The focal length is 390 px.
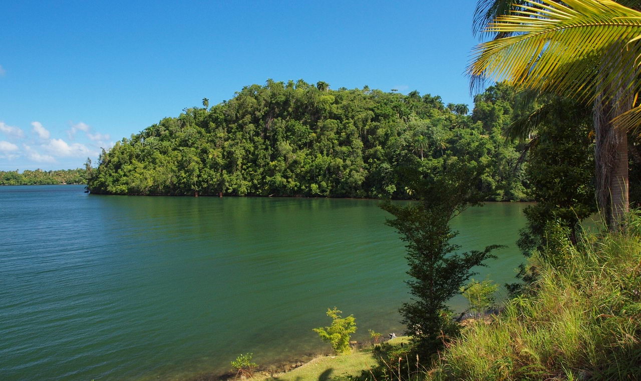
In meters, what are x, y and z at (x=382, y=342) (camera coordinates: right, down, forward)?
(1.55, 3.82, 9.72)

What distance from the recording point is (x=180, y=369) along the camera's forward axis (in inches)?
374

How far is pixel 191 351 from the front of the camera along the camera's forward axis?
1048 centimetres

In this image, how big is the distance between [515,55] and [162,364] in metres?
10.3

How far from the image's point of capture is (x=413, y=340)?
7.72 m

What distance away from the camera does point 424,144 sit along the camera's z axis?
2099 inches

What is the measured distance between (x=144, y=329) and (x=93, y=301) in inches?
150

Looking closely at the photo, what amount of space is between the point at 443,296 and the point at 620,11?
20.6 ft

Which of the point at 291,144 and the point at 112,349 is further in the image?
the point at 291,144

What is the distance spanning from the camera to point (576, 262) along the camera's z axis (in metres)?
4.47

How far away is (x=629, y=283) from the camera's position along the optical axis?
139 inches

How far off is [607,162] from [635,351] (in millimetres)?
4973

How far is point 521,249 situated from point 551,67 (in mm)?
9214

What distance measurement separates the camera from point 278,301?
1423 cm

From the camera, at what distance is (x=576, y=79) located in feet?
10.3

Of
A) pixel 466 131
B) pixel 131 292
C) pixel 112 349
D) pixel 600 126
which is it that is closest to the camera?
pixel 600 126

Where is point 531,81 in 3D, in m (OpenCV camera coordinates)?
(1.70, -0.88, 3.12)

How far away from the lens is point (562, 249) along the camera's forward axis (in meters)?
5.93

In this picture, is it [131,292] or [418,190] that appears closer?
[418,190]

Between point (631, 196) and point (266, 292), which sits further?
point (266, 292)

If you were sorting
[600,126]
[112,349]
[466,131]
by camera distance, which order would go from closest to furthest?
[600,126], [112,349], [466,131]

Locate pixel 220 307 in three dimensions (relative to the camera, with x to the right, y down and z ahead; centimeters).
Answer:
(-357, 417, 1382)

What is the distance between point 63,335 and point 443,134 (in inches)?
2013
